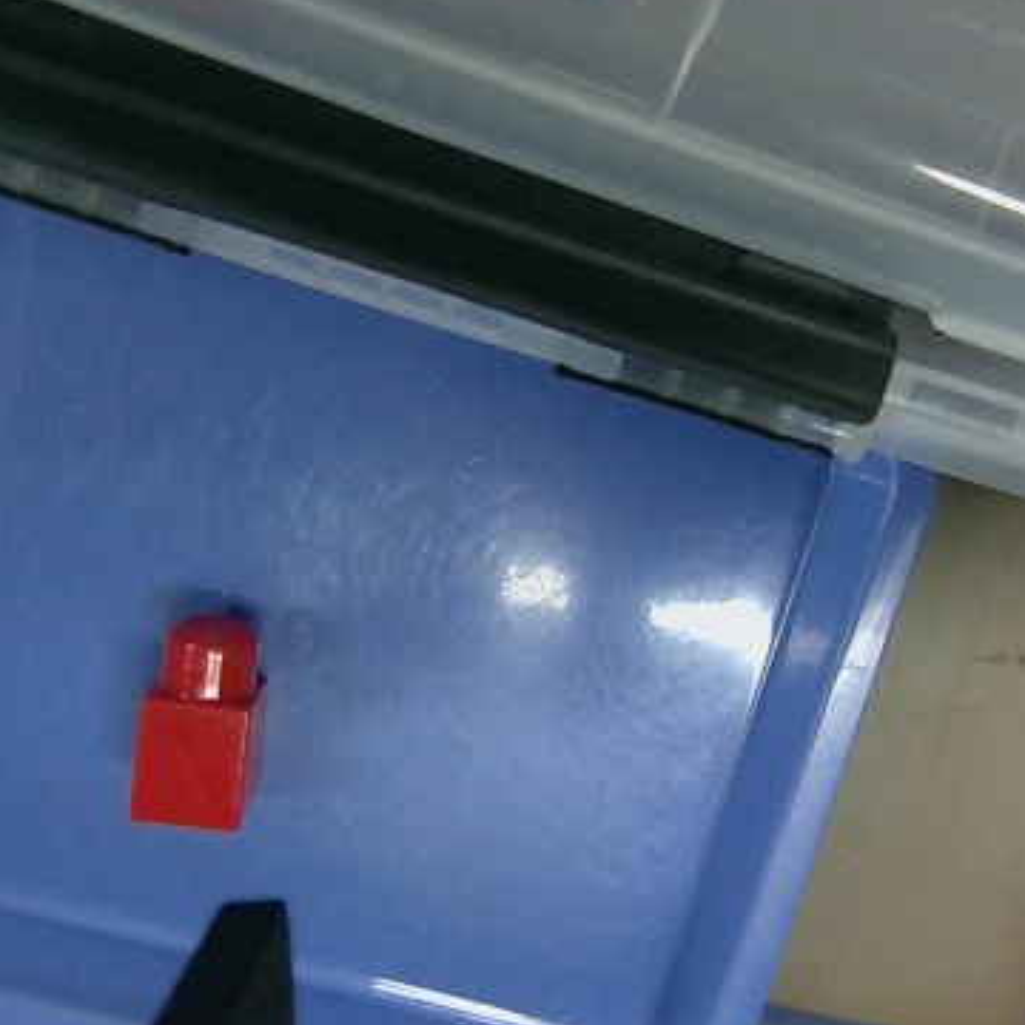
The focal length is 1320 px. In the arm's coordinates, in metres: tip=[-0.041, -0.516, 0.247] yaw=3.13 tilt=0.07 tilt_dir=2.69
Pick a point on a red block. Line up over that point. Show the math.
Red block: pixel (197, 721)
Where the gripper would land: (583, 520)
Offset right in the picture ~ -0.112 m
Offset up in the picture ~ -0.050 m
Picture right, in the arm's axes = (cos(yaw), sin(yaw)) = (cos(3.13), sin(3.13)) = (-1.000, 0.012)
Picture up, in the arm's axes = (-sin(yaw), cos(yaw)) = (-0.012, -1.000)
Move = offset right * picture right + offset up * picture up = -0.112 * (-1.000, 0.012) + (-0.050) * (-0.012, -1.000) = (0.113, 0.049) m
Target = tip + move = (-0.041, -0.516) + (0.113, 0.049) = (0.072, -0.467) m
Distance to move = sqrt(0.113**2 + 0.049**2) = 0.123 m
Already lined up (within 0.02 m)? 0.123 >= 0.02, so no
